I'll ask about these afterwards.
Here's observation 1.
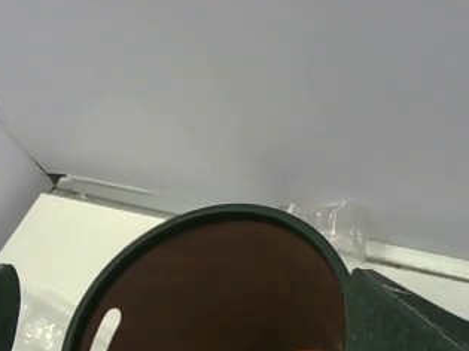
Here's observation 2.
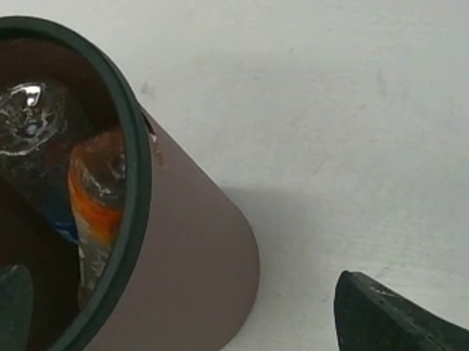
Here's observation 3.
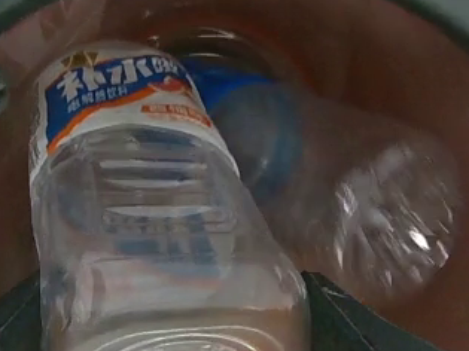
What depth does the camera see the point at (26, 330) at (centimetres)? Approximately 10.6 centimeters.
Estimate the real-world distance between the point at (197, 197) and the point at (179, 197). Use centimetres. Approximately 0.4 centimeters.
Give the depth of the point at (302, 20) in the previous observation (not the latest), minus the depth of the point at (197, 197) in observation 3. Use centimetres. 39.2 centimeters.
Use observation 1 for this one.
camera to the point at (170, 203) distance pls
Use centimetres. Approximately 78.9 centimeters.
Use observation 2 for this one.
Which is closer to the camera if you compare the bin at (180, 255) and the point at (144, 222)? The point at (144, 222).
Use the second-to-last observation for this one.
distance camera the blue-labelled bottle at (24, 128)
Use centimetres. Approximately 32.8 centimeters.
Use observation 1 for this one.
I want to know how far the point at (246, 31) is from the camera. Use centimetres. Approximately 48.5 centimeters.
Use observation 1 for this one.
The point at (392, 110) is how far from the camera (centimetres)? Approximately 48.3 centimeters.
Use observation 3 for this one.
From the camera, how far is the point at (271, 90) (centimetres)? Approximately 19.9 centimeters.
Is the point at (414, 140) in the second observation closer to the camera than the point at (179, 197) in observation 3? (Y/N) N.
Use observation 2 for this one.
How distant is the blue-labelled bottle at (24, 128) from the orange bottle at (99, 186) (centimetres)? Approximately 6.1 centimeters.
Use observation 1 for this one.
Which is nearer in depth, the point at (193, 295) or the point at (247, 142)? The point at (193, 295).
